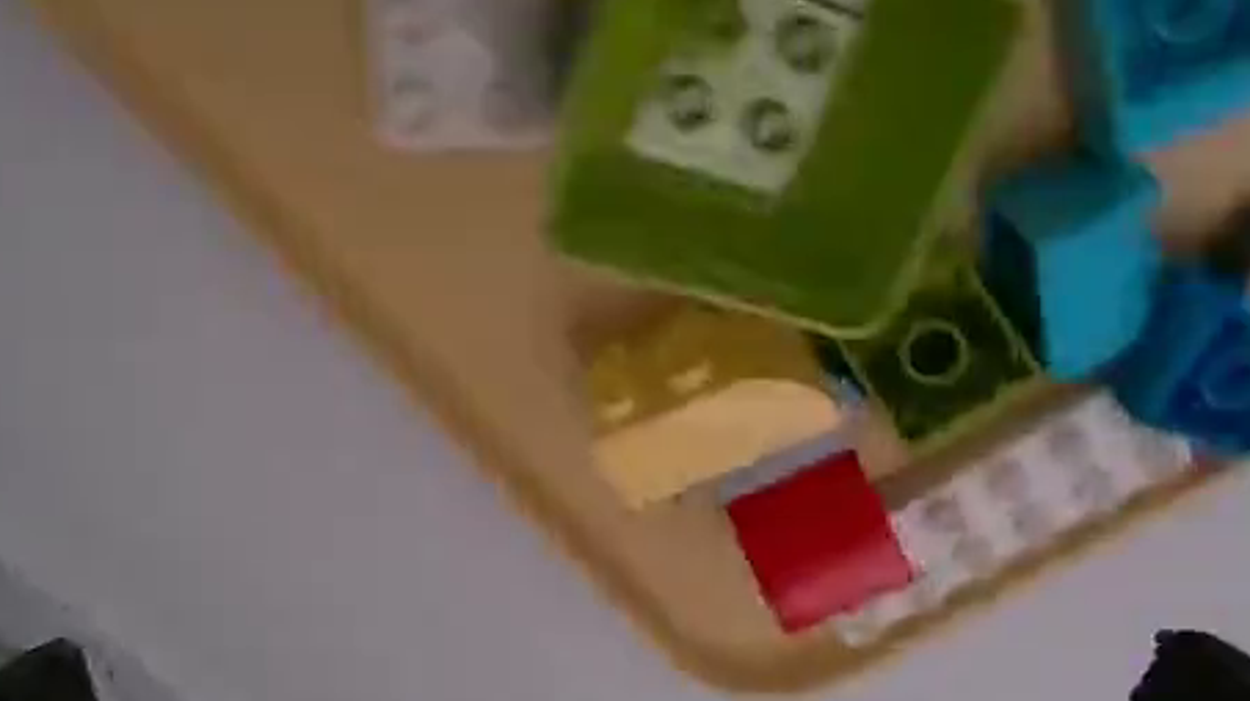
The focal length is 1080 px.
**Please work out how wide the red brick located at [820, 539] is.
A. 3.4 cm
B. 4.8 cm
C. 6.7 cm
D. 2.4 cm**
A

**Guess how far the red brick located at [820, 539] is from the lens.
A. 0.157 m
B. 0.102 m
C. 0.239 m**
C

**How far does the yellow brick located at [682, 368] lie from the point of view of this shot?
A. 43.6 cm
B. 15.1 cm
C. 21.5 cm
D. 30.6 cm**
C

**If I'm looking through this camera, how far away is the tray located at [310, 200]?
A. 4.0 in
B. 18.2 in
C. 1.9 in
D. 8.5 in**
D

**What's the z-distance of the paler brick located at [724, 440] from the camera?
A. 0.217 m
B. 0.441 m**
A

